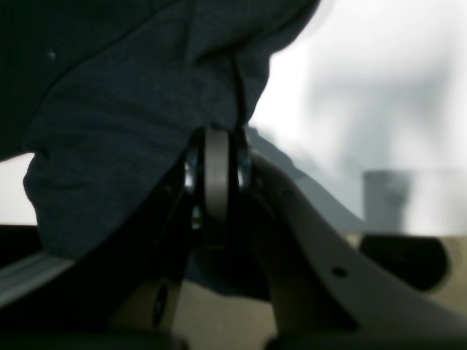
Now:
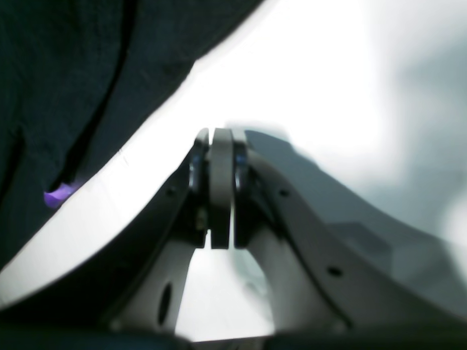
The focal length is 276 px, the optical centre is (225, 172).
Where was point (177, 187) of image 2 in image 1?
on the gripper
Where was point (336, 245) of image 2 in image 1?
on the gripper
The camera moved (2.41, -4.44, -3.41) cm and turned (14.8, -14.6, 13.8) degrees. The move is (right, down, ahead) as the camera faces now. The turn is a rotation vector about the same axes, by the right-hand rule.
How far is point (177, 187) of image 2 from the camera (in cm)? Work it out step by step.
Same point in image 1: it moves with the camera, so can't triangulate
Depth: about 8.7 cm
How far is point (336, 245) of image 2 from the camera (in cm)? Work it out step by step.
Same point in image 1: it moves with the camera, so can't triangulate
Depth: about 6.4 cm
